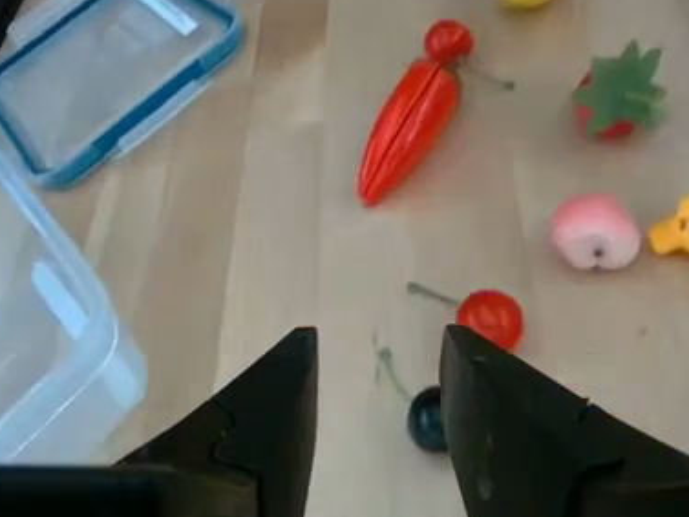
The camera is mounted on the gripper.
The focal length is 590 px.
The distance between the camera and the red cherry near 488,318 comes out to 8.7 inches.
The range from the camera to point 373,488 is 8.6 inches.
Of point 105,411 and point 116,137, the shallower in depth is point 105,411.
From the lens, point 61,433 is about 9.5 inches away.
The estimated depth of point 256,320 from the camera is 10.7 inches.
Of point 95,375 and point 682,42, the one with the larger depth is point 682,42.
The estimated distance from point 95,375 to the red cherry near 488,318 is 6.1 inches.
